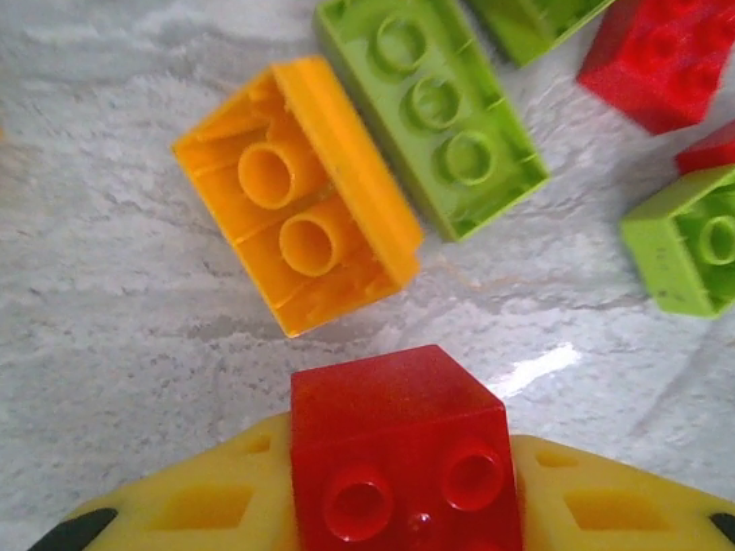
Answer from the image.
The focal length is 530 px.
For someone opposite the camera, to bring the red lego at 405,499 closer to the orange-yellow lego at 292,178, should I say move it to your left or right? right
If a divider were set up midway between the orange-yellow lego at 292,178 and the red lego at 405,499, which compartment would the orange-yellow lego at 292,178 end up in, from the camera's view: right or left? left
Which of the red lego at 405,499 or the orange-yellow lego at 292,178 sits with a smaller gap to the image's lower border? the red lego
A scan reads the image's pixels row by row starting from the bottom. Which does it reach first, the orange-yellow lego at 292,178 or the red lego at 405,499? the red lego
